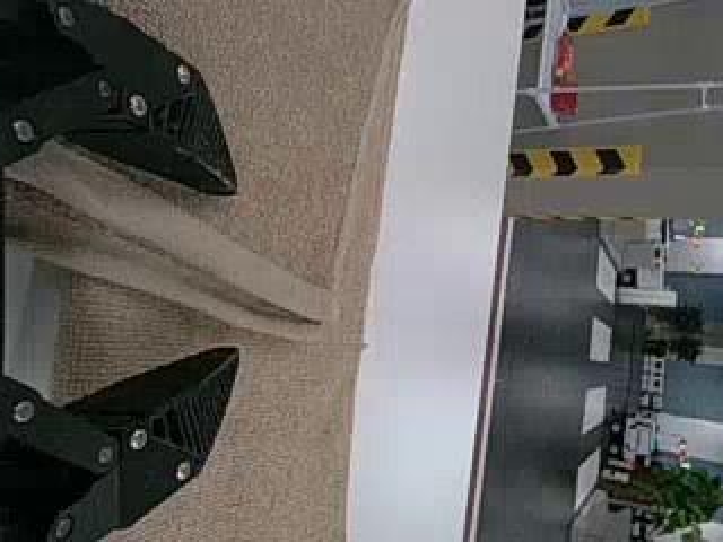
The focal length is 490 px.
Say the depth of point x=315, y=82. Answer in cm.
Somewhere near 25.0 centimeters.
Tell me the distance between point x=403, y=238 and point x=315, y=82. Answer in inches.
Around 5.1 inches.
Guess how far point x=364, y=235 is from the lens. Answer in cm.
Roughly 28.6 centimeters.
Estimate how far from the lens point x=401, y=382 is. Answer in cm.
I'd say 35.3 centimeters.
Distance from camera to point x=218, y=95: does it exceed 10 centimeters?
yes
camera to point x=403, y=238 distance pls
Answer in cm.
Roughly 34.2 centimeters from the viewpoint.
